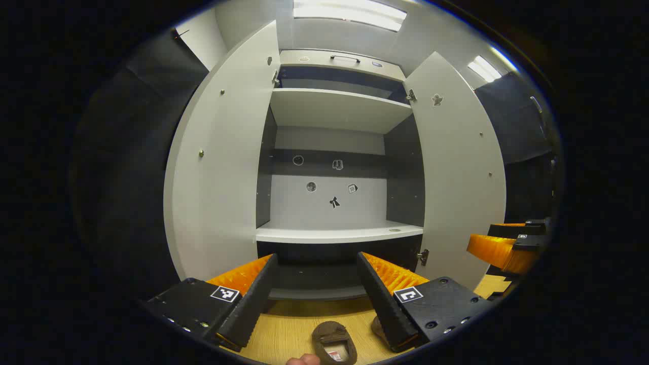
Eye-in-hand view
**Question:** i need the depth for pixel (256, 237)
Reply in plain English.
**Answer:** Pixel (256, 237) appears at a camera distance of 335 millimetres.

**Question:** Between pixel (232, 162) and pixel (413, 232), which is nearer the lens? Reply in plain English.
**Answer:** The nearer to the camera, of pixel (413, 232) and pixel (232, 162), is pixel (232, 162).

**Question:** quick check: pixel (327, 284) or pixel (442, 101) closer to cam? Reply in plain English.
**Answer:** Of pixel (442, 101) and pixel (327, 284), the one nearer the lens is pixel (442, 101).

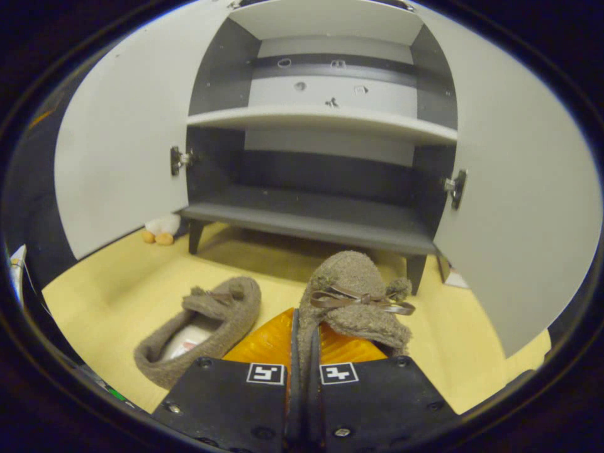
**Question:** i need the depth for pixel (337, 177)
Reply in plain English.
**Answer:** Pixel (337, 177) appears at a camera distance of 526 millimetres.

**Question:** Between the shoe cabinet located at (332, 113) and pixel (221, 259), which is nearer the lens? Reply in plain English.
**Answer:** The nearer to the camera, of pixel (221, 259) and the shoe cabinet located at (332, 113), is the shoe cabinet located at (332, 113).

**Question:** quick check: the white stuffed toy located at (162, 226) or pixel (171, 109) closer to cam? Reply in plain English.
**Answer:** Of pixel (171, 109) and the white stuffed toy located at (162, 226), the one nearer the lens is pixel (171, 109).

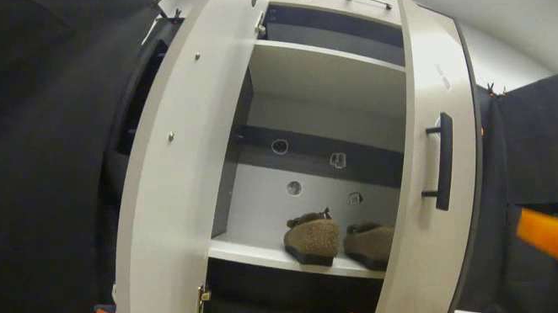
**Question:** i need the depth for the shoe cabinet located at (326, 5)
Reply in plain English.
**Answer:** The shoe cabinet located at (326, 5) appears at a camera distance of 546 millimetres.

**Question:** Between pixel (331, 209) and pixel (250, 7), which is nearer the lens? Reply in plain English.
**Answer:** The nearer to the camera, of pixel (250, 7) and pixel (331, 209), is pixel (250, 7).

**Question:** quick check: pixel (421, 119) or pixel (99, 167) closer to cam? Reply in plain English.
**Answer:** Of pixel (99, 167) and pixel (421, 119), the one nearer the lens is pixel (421, 119).

